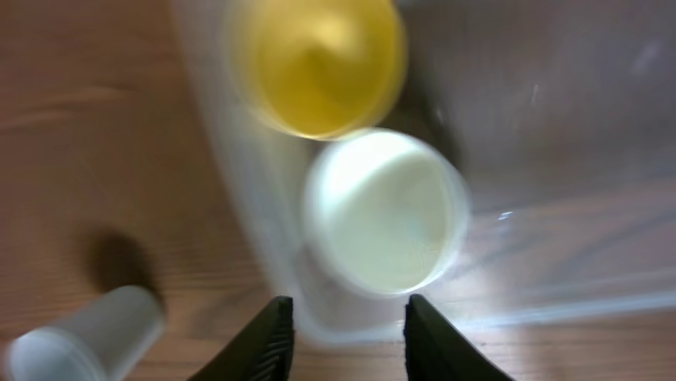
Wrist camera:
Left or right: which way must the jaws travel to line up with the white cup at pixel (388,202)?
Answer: right
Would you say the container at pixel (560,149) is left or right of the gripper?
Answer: right
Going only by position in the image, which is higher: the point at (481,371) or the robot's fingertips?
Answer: the robot's fingertips
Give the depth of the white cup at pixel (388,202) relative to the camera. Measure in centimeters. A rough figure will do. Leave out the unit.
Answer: 17
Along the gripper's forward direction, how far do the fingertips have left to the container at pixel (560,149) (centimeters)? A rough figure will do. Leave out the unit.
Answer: 14
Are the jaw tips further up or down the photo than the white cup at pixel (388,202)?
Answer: down
